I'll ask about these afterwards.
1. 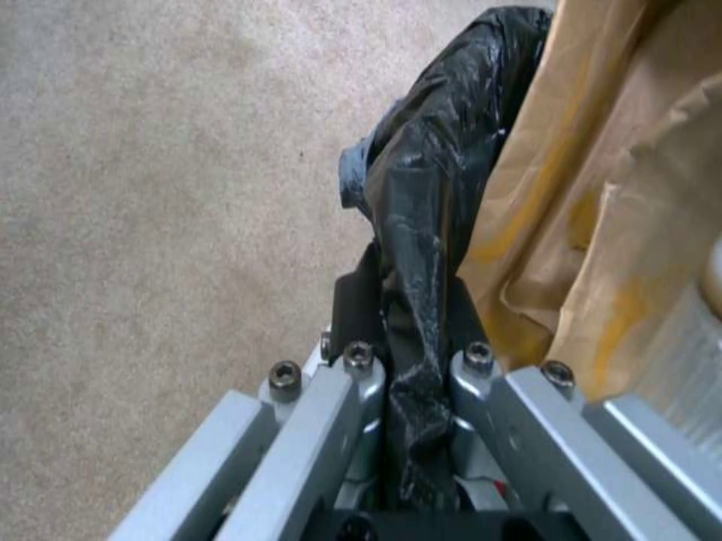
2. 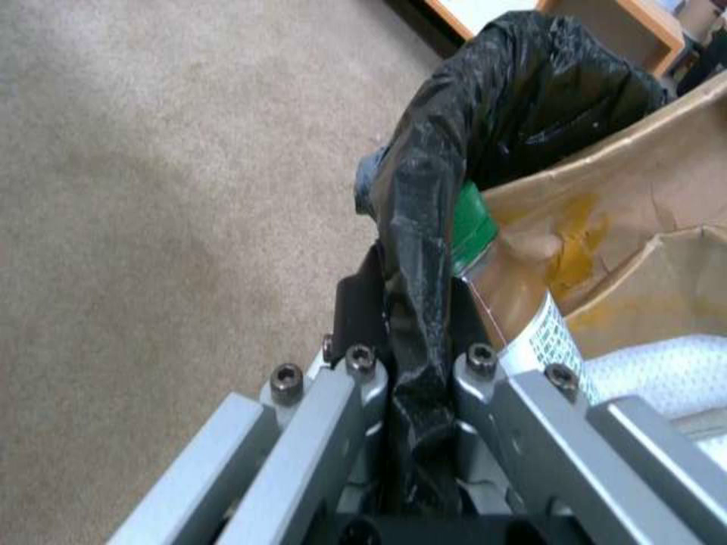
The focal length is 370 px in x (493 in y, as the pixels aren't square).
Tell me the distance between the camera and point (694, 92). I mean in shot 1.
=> I'd say 0.125 metres.
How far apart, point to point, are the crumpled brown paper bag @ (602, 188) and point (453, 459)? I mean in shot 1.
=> Estimated: 0.109 metres.
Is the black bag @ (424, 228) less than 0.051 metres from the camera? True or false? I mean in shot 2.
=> False
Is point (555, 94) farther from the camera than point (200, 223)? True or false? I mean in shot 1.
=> False
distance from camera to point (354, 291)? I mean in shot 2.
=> Roughly 0.116 metres from the viewpoint.
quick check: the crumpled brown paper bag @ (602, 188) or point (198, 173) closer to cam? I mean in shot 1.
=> The crumpled brown paper bag @ (602, 188), by the look of it.
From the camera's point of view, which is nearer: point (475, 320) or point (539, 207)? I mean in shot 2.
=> Point (475, 320) is closer.
